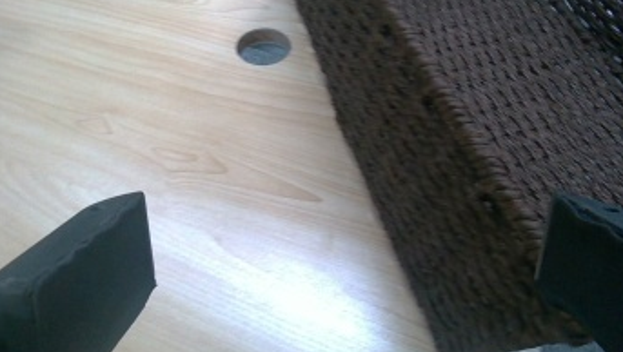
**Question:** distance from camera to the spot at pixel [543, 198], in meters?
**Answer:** Somewhere near 0.273m.

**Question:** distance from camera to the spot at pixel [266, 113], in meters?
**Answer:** Somewhere near 0.317m.

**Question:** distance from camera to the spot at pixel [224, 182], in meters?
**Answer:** Somewhere near 0.282m.

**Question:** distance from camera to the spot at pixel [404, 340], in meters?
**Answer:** Somewhere near 0.229m.

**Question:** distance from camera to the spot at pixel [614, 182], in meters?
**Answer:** Somewhere near 0.280m.

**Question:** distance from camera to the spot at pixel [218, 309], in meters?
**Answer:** Somewhere near 0.236m.

